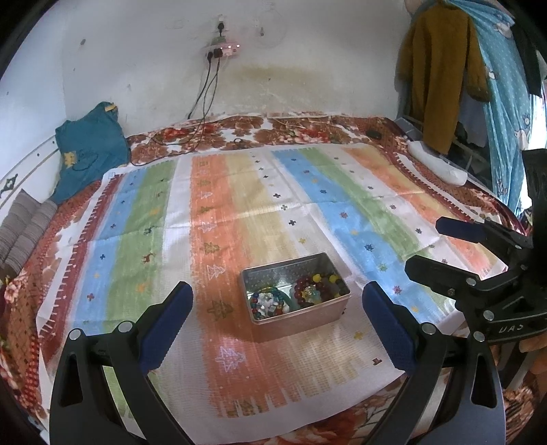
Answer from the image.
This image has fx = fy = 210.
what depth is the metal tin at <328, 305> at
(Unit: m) 0.263 metres
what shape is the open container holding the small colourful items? Rectangular, with rounded corners
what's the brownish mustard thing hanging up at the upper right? A hanging garment
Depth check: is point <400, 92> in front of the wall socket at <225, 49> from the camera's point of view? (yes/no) No
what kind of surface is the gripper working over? A bed with patterned sheets
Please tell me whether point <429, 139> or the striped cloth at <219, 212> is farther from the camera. Point <429, 139>
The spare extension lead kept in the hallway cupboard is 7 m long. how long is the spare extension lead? The spare extension lead is 7 m long.
